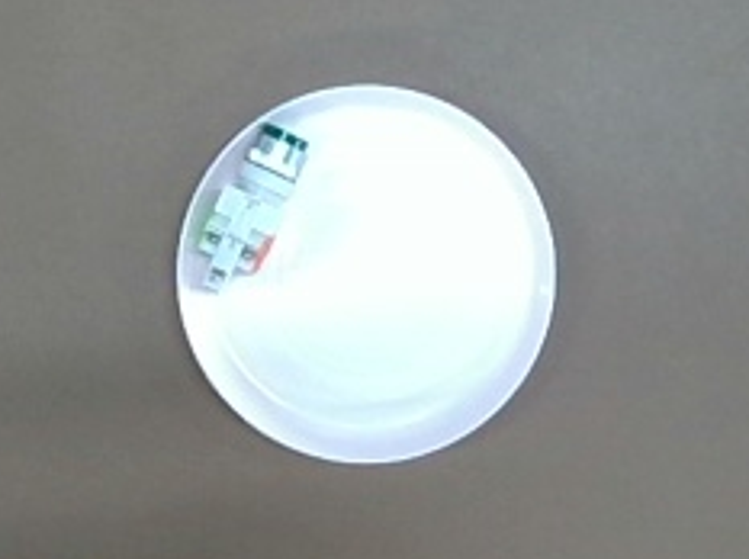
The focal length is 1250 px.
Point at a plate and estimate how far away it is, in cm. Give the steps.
Location: (393, 316)
Edge pixels: (178, 273), (554, 273)
Span in the image = 554 - 178 = 376 px
Actual span ~ 18.4 cm
Distance from the camera = focal length * actual span / span in the image = 1250 * 18.4 / 376 = 61.2 cm
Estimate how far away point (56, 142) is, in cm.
61.7
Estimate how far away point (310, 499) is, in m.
0.64
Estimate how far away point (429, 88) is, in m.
0.61
